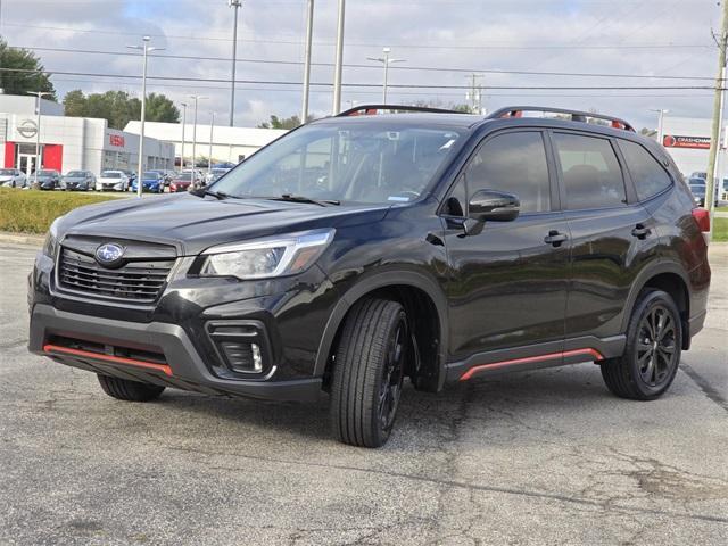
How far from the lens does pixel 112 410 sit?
5.96 meters

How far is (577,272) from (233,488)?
9.21 ft

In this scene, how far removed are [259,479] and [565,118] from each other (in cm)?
351

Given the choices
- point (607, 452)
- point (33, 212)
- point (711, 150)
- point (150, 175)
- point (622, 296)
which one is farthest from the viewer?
point (150, 175)

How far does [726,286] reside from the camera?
1700cm

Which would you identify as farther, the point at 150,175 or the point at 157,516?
the point at 150,175

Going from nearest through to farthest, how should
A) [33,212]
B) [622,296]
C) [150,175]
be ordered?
1. [622,296]
2. [33,212]
3. [150,175]

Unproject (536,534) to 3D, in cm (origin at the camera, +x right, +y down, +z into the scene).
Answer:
(71, 107, 422)

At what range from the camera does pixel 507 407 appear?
674 centimetres

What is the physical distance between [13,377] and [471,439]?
10.1 feet

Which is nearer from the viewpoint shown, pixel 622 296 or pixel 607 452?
pixel 607 452

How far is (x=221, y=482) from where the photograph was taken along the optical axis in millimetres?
4625

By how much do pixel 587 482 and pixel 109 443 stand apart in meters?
2.40

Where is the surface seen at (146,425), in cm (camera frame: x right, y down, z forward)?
(-119, 84, 560)

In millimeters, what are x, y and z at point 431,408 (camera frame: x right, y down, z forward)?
(430, 863, 6504)

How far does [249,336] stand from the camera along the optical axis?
4766mm

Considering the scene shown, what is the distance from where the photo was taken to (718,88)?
3253 centimetres

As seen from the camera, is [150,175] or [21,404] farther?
[150,175]

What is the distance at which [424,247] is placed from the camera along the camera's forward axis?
5.43 m

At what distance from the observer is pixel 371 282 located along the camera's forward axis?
5.12 m

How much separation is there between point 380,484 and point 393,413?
76cm

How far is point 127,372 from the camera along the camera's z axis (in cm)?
502

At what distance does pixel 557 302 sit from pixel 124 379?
103 inches
